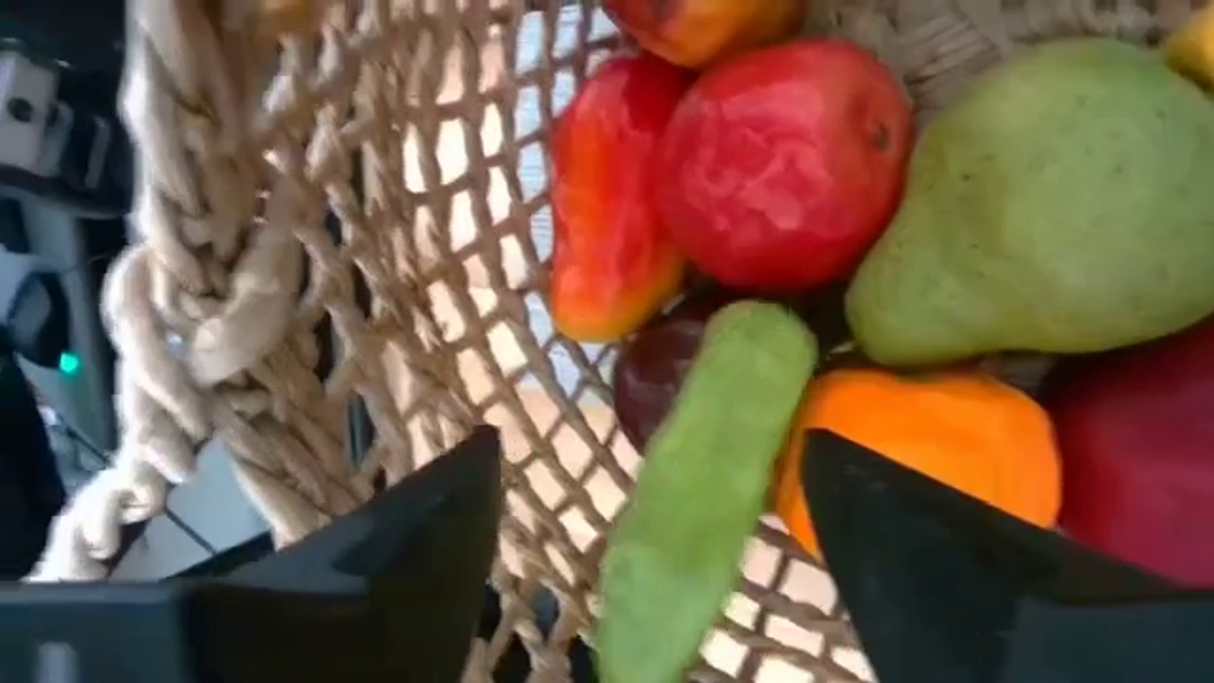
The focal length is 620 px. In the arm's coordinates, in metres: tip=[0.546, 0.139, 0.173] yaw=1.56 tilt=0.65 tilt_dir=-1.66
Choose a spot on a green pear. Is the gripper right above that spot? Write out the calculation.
Green pear: at (1044, 253)
Going straight down, the gripper lands at: (843, 324)
Gap right in the image: about 0.047 m
Gap up in the image: about 0.029 m
Image right, in the arm's axes = (cos(yaw), sin(yaw)) = (cos(1.56), sin(1.56)) = (0.011, 1.000)
Image up, in the arm's axes = (-sin(yaw), cos(yaw)) = (-1.000, 0.011)
Move = gap right * image right + gap up * image up = 0.047 * (0.011, 1.000) + 0.029 * (-1.000, 0.011) = (-0.028, 0.047) m
Target = tip + move = (0.546, 0.139) + (-0.028, 0.047) = (0.518, 0.186) m
Distance to move = sqrt((-0.028)^2 + 0.047^2) = 0.055 m
Lined up (within 0.02 m)? 0.055 >= 0.02, so no
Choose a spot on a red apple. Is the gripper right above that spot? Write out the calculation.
Red apple: at (786, 141)
Going straight down, the gripper lands at: (843, 324)
Gap right in the image: about -0.018 m
Gap up in the image: about 0.053 m
Image right, in the arm's axes = (cos(yaw), sin(yaw)) = (cos(1.56), sin(1.56)) = (0.011, 1.000)
Image up, in the arm's axes = (-sin(yaw), cos(yaw)) = (-1.000, 0.011)
Move = gap right * image right + gap up * image up = -0.018 * (0.011, 1.000) + 0.053 * (-1.000, 0.011) = (-0.053, -0.017) m
Target = tip + move = (0.546, 0.139) + (-0.053, -0.017) = (0.493, 0.122) m
Distance to move = sqrt((-0.053)^2 + (-0.017)^2) = 0.056 m
Lined up (within 0.02 m)? 0.056 >= 0.02, so no
